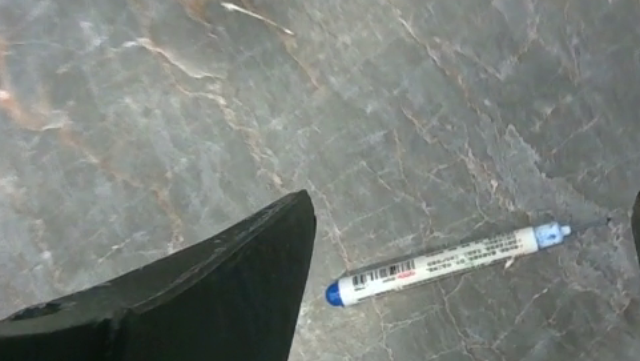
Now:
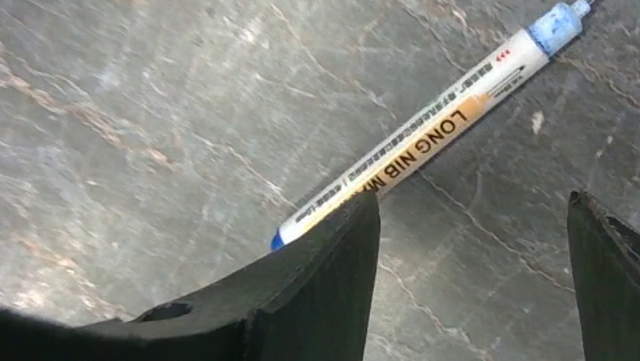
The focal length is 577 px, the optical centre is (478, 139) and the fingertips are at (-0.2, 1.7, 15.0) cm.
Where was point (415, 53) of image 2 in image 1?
[460, 193]
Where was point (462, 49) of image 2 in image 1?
[486, 202]
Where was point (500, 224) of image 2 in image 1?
[460, 314]
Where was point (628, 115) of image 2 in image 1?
[561, 280]
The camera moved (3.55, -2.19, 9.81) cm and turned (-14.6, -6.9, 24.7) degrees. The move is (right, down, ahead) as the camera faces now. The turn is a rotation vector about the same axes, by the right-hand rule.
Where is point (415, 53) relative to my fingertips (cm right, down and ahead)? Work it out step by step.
Same point in image 1: (460, 193)
Lens distortion: small
With the camera's turn undone = (460, 193) rotated by (14.6, 6.9, -24.7) degrees = (521, 37)
Disparity in x = 521 − 415 = 106 px
Pixels from centre = 521 − 478 = 43 px
Depth = (focal length × move right − pixels from centre × move ahead) / disparity = (577 × 3.55 − 43 × 9.81) / 106 = (2048.35 − 421.83) / 106 = 1626.52 / 106 = 15.3 cm
Right of the camera = (x − centre x) × depth / focal length = (415 − 478) × 15.3 / 577 = -1.7 cm
Down from the camera = (y − centre y) × depth / focal length = (53 − 139) × 15.3 / 577 = -2.3 cm
From the fingertips = (right, down, depth) − fingertips = (-1.7, -2.3, 15.3) − (-0.2, 1.7, 15.0) = (-1.5, -4.0, 0.3) cm
Would the fingertips close on that exact spot? no
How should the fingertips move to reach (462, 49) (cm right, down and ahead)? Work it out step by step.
Same point in image 1: (486, 202)
Lens distortion: small
With the camera's turn undone = (486, 202) rotated by (14.6, 6.9, -24.7) degrees = (549, 34)
Disparity in x = 549 − 462 = 87 px
Pixels from centre = 549 − 478 = 71 px
Depth = (focal length × move right − pixels from centre × move ahead) / disparity = (577 × 3.55 − 71 × 9.81) / 87 = (2048.35 − 696.51) / 87 = 1351.84 / 87 = 15.5 cm
Right of the camera = (x − centre x) × depth / focal length = (462 − 478) × 15.5 / 577 = -0.4 cm
Down from the camera = (y − centre y) × depth / focal length = (49 − 139) × 15.5 / 577 = -2.4 cm
From the fingertips = (right, down, depth) − fingertips = (-0.4, -2.4, 15.5) − (-0.2, 1.7, 15.0) = (-0.2, -4.1, 0.5) cm
Would the fingertips close on that exact spot? no
